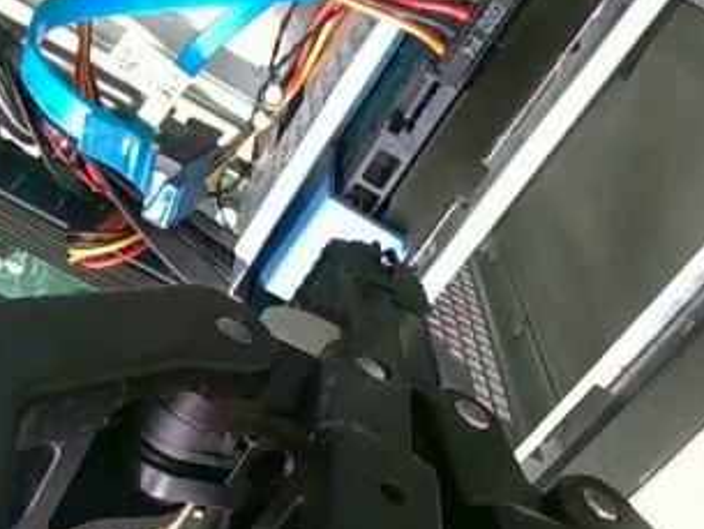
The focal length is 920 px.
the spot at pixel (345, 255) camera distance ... 15.4cm
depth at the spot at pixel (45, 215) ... 32.9cm
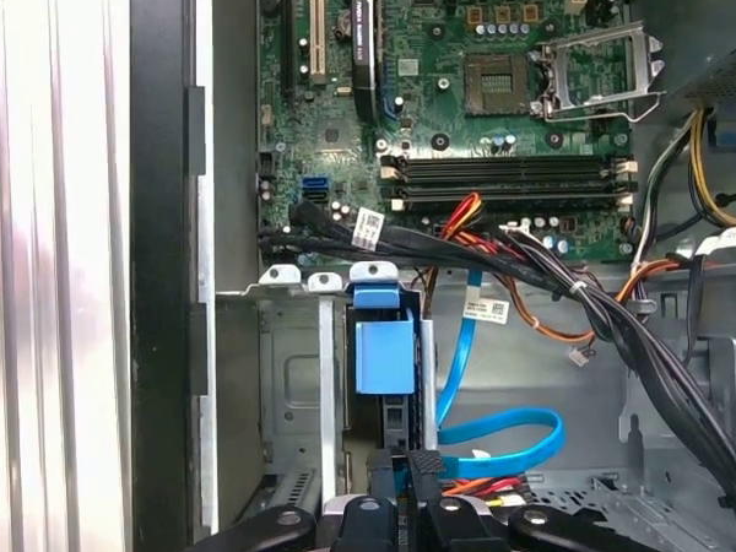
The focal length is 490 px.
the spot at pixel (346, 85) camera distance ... 32.5cm
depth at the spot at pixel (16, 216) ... 34.5cm
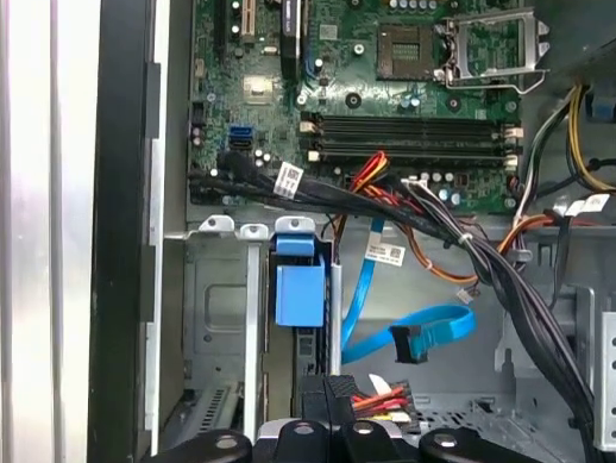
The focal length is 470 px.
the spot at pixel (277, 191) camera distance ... 28.0cm
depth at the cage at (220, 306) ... 35.9cm
